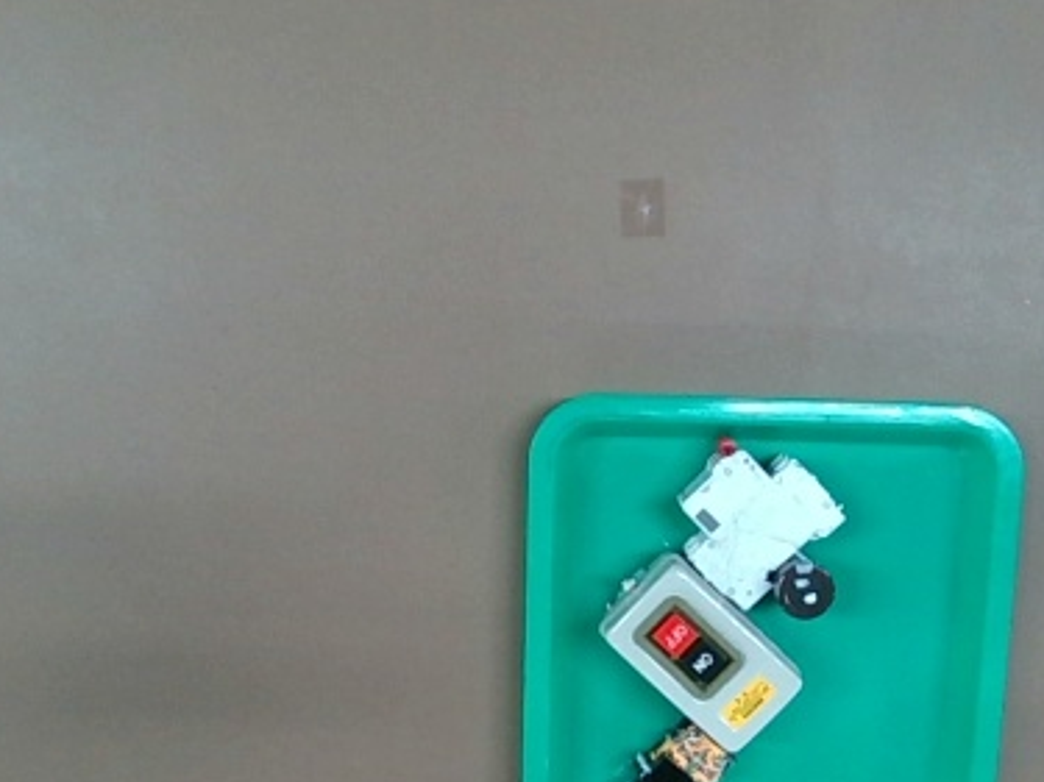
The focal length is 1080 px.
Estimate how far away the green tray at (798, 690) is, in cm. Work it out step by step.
Physical span ≈ 26.2 cm
Endpoints: (526, 682), (1001, 697)
Apparent span = √((1001 − 526)² + (697 − 682)²) = 475 px
Distance = focal length × physical span ÷ apparent span = 1080 × 26.2 ÷ 475 = 59.6 cm
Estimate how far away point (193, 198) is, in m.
0.574
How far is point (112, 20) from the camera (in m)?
0.560
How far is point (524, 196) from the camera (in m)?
0.574
